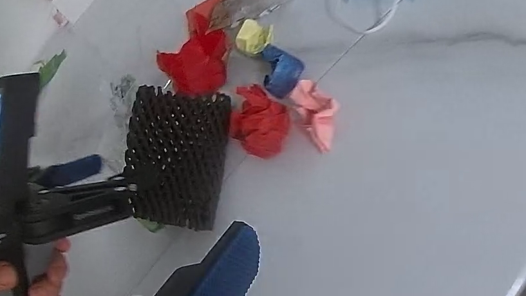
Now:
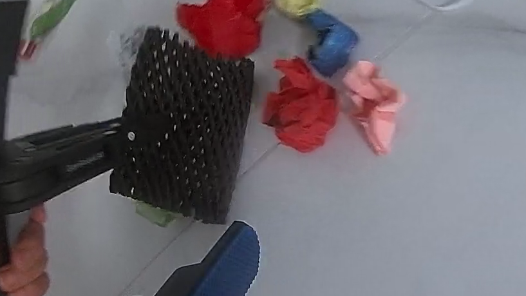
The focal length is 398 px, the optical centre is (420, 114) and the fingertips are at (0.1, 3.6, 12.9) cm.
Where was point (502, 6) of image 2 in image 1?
[416, 22]
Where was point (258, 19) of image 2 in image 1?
[223, 58]
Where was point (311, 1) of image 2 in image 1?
[264, 40]
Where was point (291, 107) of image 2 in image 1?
[250, 120]
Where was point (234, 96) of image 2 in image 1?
[213, 126]
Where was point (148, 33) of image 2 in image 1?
[140, 90]
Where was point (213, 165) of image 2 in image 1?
[201, 184]
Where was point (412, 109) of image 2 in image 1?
[348, 115]
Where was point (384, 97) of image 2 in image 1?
[323, 106]
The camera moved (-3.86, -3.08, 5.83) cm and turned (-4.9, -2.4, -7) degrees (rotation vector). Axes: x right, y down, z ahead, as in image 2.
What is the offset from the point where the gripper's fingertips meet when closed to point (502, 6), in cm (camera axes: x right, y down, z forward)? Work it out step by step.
Match in image 1: (416, 22)
Lens distortion: small
Without the rotation = (416, 22) rotated by (4.9, 2.4, 7) degrees = (446, -13)
Shift in x = 446 − 502 = -56 px
Pixels from centre = 446 − 420 = 26 px
Depth = (focal length × move right − pixels from centre × move ahead) ÷ shift = (398 × (-3.86) − 26 × 5.83) ÷ (-56) = (-1536.28 − 151.58) ÷ (-56) = -1687.86 ÷ (-56) = 30.1 cm
Right of the camera ≈ 6.4 cm
Down from the camera ≈ -8.5 cm
From the fingertips = (right, down, depth) − fingertips = (6.4, -8.5, 30.1) − (0.1, 3.6, 12.9) = (6.3, -12.1, 17.2) cm
Would closing now pinch that exact spot? no
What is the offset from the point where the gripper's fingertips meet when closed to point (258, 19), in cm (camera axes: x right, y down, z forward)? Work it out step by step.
Match in image 1: (223, 58)
Lens distortion: too large to triangulate
Estimated depth ≈ 31.5 cm
Right of the camera ≈ -13.9 cm
Down from the camera ≈ -8.2 cm
From the fingertips = (right, down, depth) − fingertips = (-13.9, -8.2, 31.5) − (0.1, 3.6, 12.9) = (-14.0, -11.8, 18.6) cm
Would closing now pinch that exact spot? no
